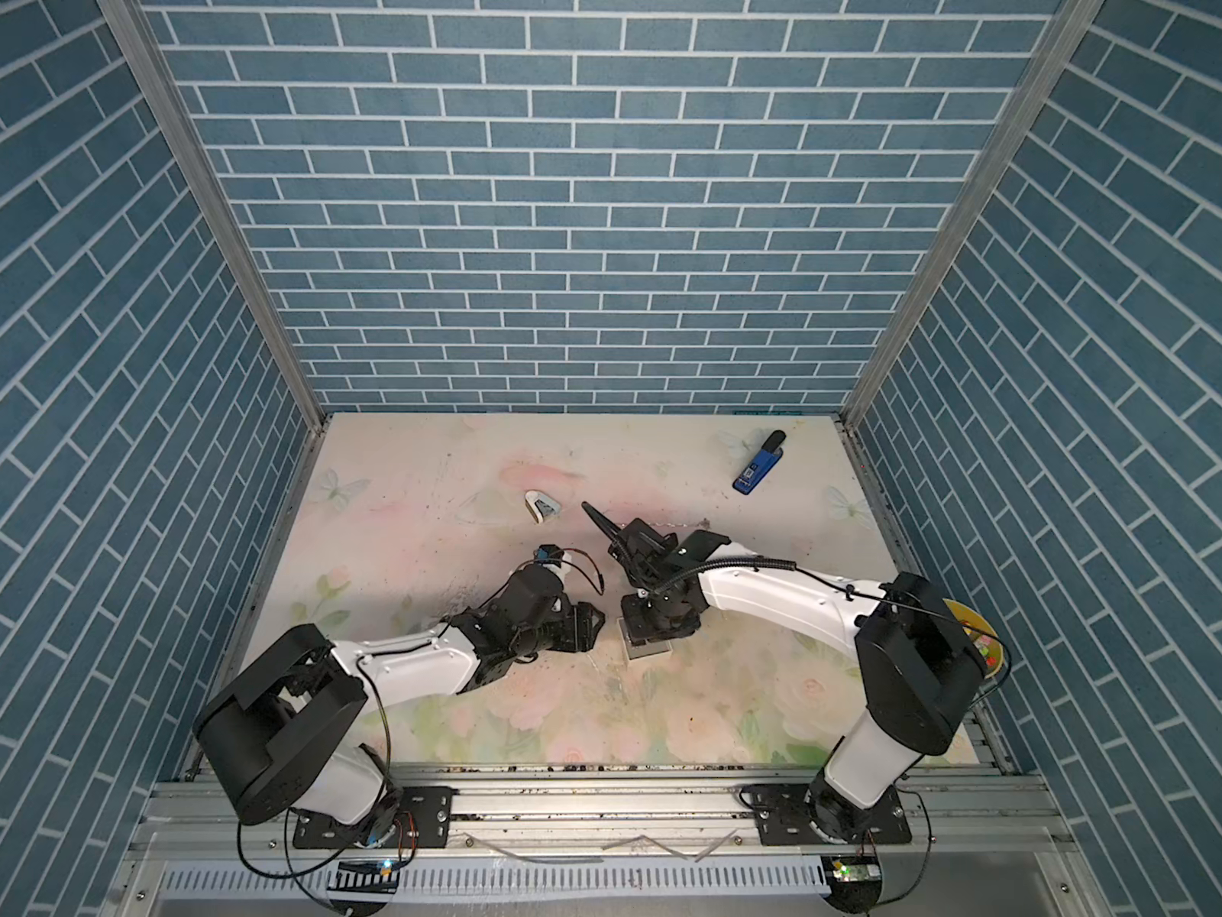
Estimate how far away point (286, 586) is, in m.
0.978
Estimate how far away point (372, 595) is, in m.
0.959
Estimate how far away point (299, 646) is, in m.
0.472
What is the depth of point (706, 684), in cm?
87.4
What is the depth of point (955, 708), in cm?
46.9
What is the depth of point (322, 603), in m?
0.957
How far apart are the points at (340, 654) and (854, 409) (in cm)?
116.2
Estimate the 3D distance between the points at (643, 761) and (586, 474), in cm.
53.1
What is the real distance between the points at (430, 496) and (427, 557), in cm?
13.3
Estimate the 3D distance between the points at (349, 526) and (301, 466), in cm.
24.3
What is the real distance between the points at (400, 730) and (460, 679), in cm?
29.9
